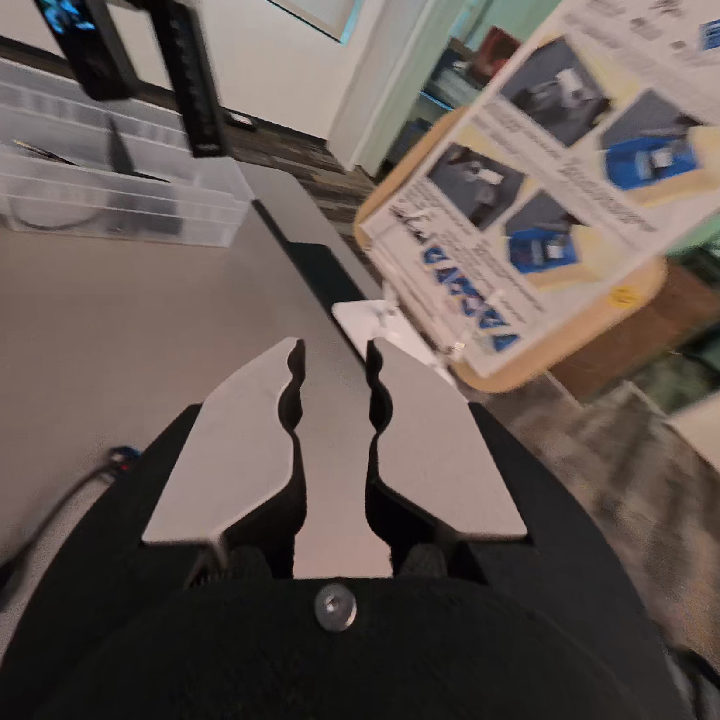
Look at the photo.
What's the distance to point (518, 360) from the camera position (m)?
Approximately 0.43 meters
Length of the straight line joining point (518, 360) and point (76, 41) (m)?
Approximately 0.49 meters
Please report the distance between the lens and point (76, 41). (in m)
Approximately 0.25 meters
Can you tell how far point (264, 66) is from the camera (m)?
Approximately 2.63 meters
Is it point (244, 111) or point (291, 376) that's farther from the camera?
Point (244, 111)
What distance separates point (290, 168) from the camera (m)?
Approximately 2.72 meters
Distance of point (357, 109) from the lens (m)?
Approximately 3.14 meters
